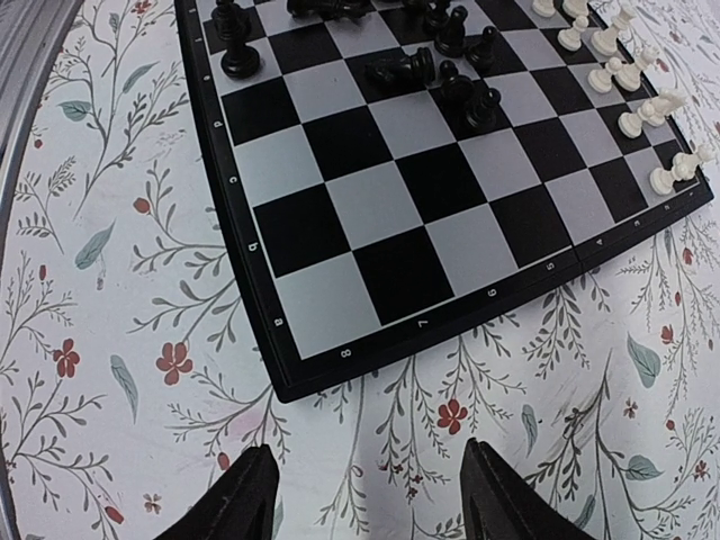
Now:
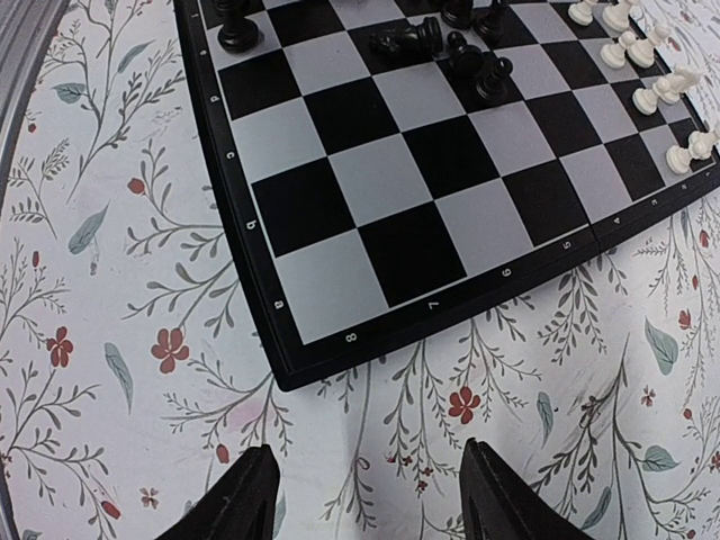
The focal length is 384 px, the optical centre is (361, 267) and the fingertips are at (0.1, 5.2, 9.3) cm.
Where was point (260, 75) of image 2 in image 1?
[261, 102]
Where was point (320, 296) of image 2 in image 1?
[317, 314]
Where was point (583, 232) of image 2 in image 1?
[566, 253]
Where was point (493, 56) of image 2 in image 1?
[483, 85]
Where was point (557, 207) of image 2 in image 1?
[541, 230]
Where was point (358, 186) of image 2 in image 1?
[353, 211]
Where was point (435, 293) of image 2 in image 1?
[425, 312]
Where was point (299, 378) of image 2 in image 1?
[297, 391]
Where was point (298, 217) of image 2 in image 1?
[297, 240]
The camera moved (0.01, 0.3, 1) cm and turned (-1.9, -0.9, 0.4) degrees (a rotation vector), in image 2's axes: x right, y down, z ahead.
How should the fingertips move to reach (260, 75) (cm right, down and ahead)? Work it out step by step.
In image 1: (261, 102)
Lens distortion: too large to triangulate
Depth ≈ 15.2 cm
Right of the camera ≈ -4.5 cm
Down from the camera ≈ -8.5 cm
From the fingertips = (right, down, depth) - fingertips = (-4.5, -8.5, 15.2) - (0.1, 5.2, 9.3) = (-4.6, -13.7, 5.9) cm
Between the fingers? no
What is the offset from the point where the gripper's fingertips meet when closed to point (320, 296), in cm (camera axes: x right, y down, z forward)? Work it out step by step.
In image 1: (317, 314)
Lens distortion: small
Without the rotation = (317, 314) rotated by (1.9, 0.9, -0.4) degrees = (324, 301)
Shift in y = 301 - 296 = 5 px, too small to triangulate
Depth ≈ 13.5 cm
Right of the camera = (x - centre x) * depth / focal length = (320 - 361) * 13.5 / 384 = -1.4 cm
Down from the camera = (y - centre y) * depth / focal length = (296 - 267) * 13.5 / 384 = 1.0 cm
From the fingertips = (right, down, depth) - fingertips = (-1.4, 1.0, 13.5) - (0.1, 5.2, 9.3) = (-1.5, -4.2, 4.2) cm
Between the fingers? no
